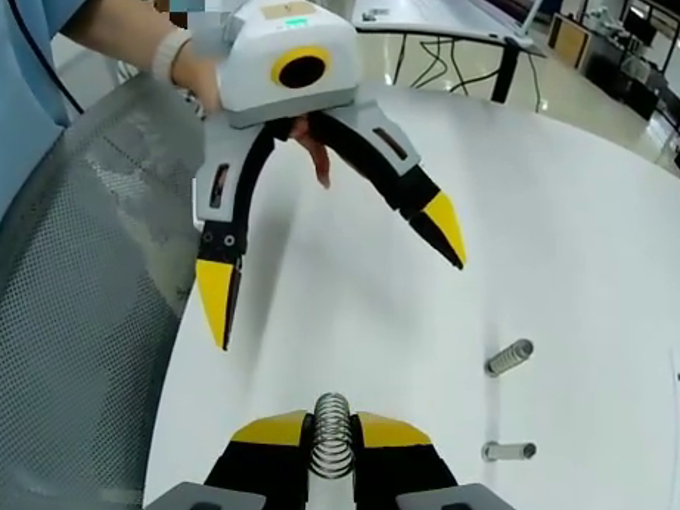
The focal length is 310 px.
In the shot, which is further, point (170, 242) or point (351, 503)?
point (170, 242)

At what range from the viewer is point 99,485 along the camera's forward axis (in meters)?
0.144

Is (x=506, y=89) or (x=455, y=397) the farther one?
(x=506, y=89)

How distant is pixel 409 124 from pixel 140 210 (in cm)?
35.5

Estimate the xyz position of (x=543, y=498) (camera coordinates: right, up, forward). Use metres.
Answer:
(0.171, -0.193, 0.154)

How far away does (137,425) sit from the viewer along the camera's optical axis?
21.2 centimetres

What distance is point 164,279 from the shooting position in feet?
0.914

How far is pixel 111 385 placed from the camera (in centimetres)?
20.1

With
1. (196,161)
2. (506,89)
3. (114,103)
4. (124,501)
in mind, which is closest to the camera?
(124,501)

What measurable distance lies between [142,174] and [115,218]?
53 mm

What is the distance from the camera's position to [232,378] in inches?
8.74

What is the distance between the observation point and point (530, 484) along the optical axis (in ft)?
0.538

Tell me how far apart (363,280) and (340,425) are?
0.170m

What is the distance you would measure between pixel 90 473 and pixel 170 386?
11.6 cm

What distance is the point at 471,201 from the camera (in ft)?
1.063

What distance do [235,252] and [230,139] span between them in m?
0.066

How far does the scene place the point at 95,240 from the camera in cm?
21.1

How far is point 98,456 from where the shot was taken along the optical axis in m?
0.162

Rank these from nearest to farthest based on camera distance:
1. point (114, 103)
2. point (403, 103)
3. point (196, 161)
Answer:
point (114, 103) < point (196, 161) < point (403, 103)

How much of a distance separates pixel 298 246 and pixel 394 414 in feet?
0.560

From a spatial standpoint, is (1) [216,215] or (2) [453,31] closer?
(1) [216,215]

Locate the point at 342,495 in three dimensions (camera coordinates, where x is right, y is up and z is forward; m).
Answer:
(0.004, -0.169, 0.172)

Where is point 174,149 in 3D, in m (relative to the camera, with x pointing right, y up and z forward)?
(-0.171, 0.114, 0.283)
